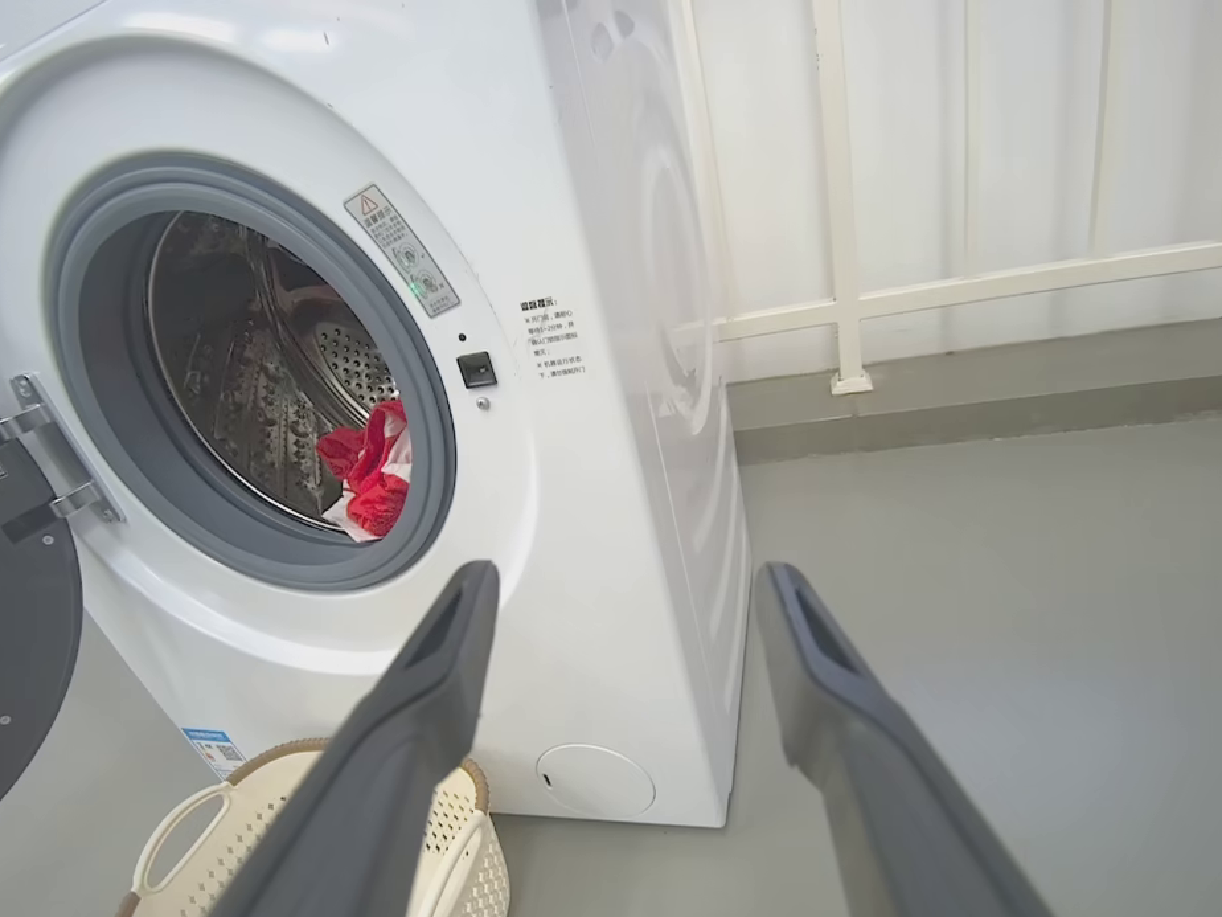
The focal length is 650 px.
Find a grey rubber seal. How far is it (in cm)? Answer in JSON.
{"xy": [292, 553], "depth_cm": 55.5}
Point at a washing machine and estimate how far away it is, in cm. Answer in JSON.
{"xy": [274, 302], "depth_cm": 72.2}
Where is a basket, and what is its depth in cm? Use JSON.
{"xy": [456, 904], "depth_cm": 45.0}
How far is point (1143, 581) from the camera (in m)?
0.706
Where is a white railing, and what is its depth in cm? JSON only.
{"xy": [1144, 266], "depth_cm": 97.4}
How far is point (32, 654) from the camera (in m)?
0.499
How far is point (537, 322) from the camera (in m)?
0.355
